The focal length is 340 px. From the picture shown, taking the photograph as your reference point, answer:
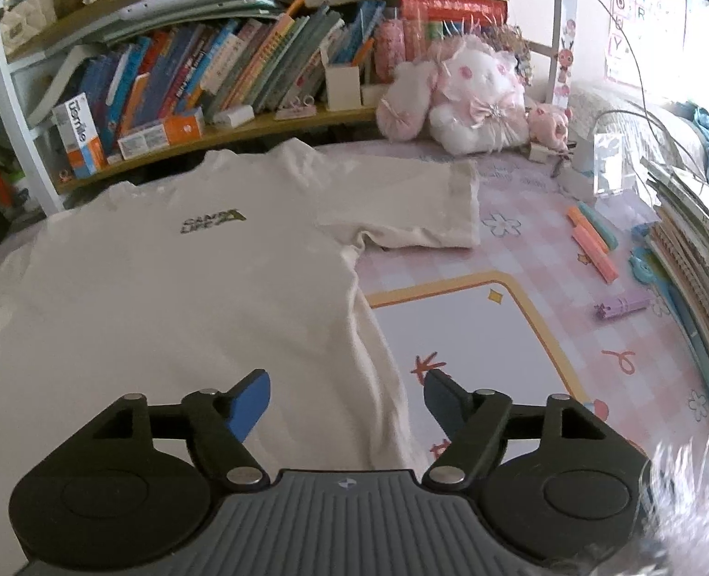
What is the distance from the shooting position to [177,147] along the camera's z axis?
0.469 metres

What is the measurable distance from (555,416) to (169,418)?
0.327 feet

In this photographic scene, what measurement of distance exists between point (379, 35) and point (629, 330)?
0.537 metres

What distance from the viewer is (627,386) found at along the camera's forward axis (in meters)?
0.199

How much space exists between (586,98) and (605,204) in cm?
53.6

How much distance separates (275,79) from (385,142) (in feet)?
0.705

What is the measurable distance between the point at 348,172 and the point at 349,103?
0.529 ft

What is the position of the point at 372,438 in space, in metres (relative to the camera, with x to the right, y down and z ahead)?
(0.011, 0.087, 0.188)

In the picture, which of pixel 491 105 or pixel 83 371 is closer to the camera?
pixel 83 371

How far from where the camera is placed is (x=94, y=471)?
0.045m

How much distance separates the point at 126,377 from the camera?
0.732 feet

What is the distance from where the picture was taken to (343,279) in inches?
10.65

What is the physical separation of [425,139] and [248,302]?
0.380 m

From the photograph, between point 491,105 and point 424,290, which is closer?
point 424,290

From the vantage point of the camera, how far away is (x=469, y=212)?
13.46 inches

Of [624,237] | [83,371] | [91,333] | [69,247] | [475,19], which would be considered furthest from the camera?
[475,19]

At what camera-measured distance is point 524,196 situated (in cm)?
38.0

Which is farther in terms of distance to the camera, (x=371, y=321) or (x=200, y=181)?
(x=200, y=181)

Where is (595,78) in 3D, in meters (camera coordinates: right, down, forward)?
(0.738, -0.639, 0.706)

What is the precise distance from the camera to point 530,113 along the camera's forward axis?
1.384 feet

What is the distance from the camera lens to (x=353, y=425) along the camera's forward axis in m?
0.196

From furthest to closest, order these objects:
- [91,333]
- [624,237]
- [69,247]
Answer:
[69,247] > [624,237] > [91,333]

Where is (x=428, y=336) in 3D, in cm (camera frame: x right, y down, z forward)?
(5.4, 3.6, 24.7)
